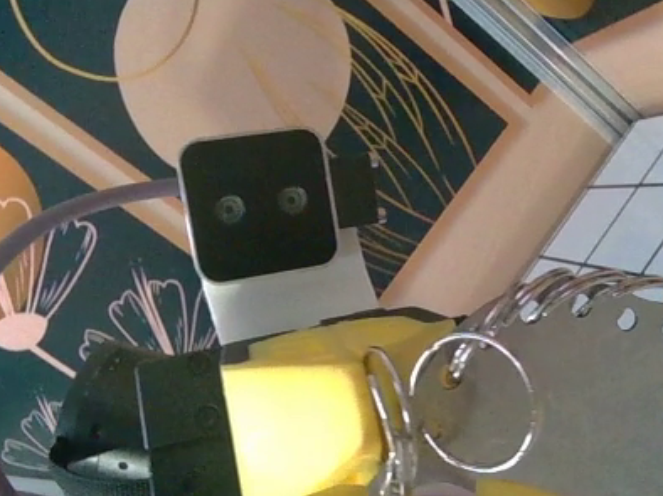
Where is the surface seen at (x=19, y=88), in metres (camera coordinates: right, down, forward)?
(-0.319, -0.164, 0.728)

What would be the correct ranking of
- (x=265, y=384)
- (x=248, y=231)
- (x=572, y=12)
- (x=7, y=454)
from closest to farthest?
(x=265, y=384) → (x=248, y=231) → (x=572, y=12) → (x=7, y=454)

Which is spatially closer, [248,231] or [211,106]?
[248,231]

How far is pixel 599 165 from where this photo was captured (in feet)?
2.56

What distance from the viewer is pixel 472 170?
0.79 metres

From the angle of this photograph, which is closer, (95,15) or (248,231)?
(248,231)

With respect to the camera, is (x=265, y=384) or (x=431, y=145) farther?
(x=431, y=145)

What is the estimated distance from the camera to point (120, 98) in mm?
742

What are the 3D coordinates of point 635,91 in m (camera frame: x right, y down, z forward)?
(0.355, -0.184, 0.747)

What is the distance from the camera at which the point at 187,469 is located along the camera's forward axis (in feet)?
0.59

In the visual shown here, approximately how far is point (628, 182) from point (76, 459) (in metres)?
0.60

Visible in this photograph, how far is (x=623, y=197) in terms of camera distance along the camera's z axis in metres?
0.66

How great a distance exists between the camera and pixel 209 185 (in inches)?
7.81

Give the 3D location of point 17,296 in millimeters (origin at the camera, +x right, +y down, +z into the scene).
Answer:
(-330, 52, 741)

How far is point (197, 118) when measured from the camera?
2.475 ft

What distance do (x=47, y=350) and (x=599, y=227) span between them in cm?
60.3

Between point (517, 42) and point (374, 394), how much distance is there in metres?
0.75

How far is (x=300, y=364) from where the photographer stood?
122 millimetres

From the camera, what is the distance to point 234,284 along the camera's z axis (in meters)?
0.20

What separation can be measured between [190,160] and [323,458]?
0.11m

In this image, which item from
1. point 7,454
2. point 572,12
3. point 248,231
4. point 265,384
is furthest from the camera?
point 7,454

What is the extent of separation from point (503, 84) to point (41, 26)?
0.51 metres

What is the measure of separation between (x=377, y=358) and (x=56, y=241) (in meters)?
0.70
